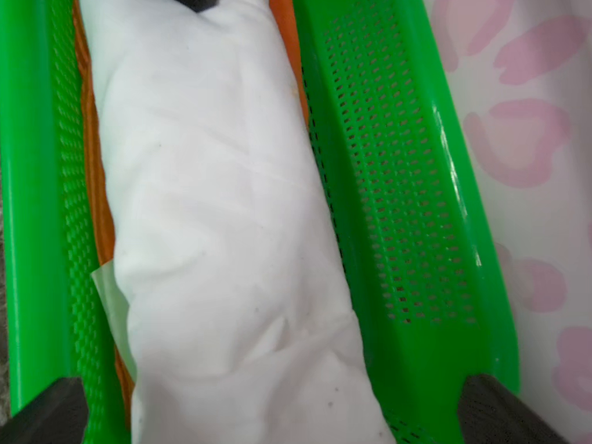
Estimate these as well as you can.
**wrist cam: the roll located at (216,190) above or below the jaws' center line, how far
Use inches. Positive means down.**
-0.7

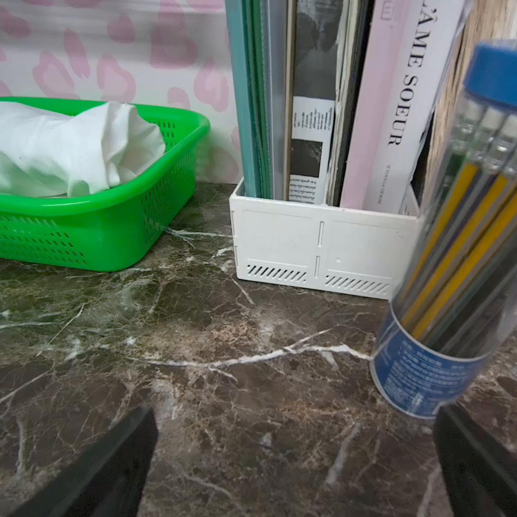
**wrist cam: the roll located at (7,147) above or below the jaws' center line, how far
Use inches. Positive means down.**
-2.3

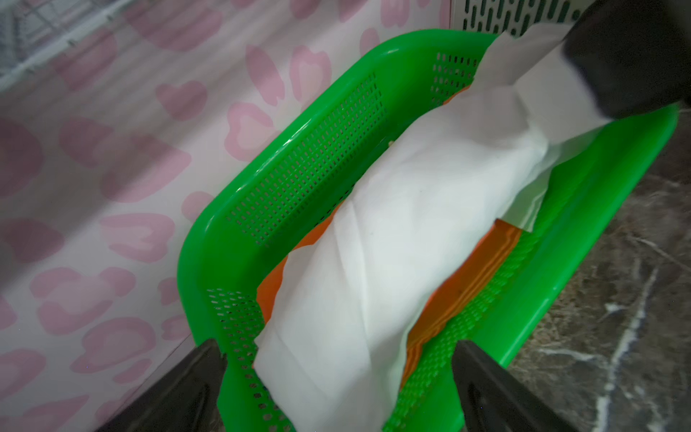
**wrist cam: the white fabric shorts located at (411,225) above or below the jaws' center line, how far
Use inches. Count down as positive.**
-0.6

